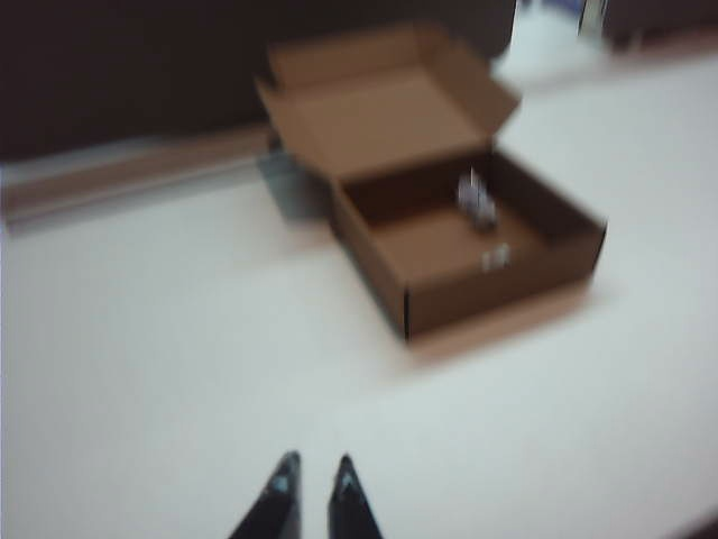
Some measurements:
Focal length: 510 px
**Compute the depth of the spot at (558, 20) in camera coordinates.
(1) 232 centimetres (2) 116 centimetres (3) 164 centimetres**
(2)

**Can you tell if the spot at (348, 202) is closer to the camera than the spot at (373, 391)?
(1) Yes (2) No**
(2)

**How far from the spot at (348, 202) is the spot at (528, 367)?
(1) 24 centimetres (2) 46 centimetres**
(1)

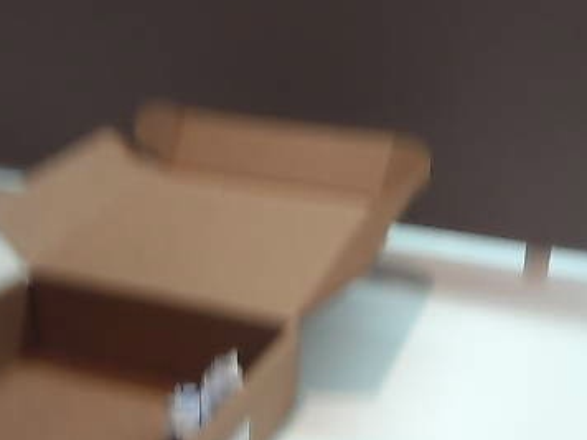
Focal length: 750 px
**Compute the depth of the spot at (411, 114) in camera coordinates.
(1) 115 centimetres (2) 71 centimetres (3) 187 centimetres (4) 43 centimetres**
(2)

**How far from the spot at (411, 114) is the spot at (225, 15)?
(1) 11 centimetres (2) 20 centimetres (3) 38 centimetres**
(2)

